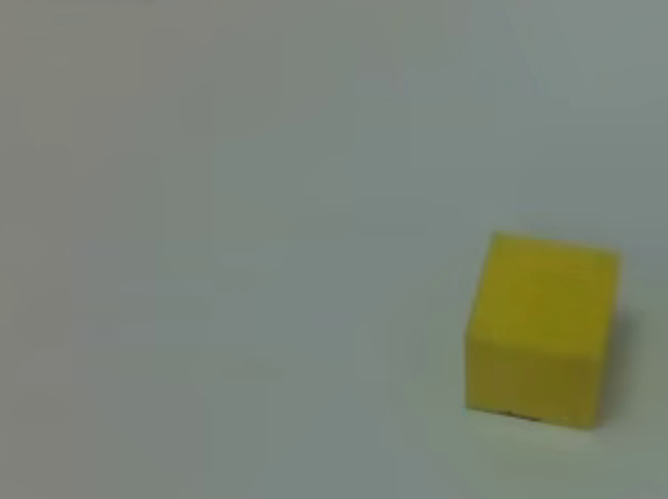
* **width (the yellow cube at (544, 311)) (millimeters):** 40
